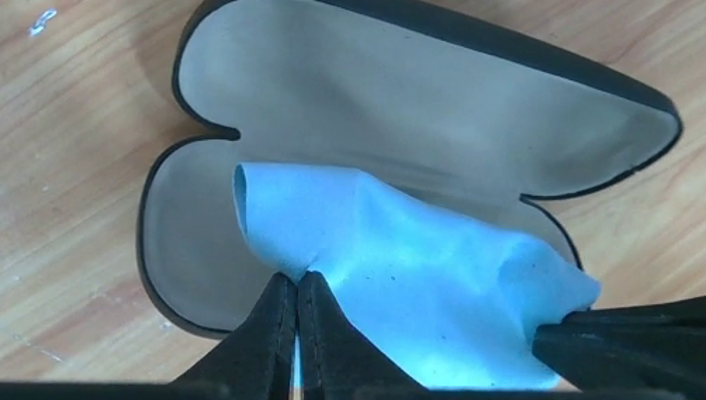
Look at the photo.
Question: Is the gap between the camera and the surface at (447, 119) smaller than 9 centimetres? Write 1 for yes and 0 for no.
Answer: 0

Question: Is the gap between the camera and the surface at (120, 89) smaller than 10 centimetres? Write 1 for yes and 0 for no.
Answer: 0

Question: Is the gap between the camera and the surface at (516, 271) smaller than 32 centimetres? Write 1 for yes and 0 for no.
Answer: 1

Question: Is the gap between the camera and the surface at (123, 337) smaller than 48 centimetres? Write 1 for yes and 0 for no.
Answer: 1

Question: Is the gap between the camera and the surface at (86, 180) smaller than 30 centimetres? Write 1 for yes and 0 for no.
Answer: 1

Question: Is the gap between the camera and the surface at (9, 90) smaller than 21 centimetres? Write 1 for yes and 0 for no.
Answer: 1

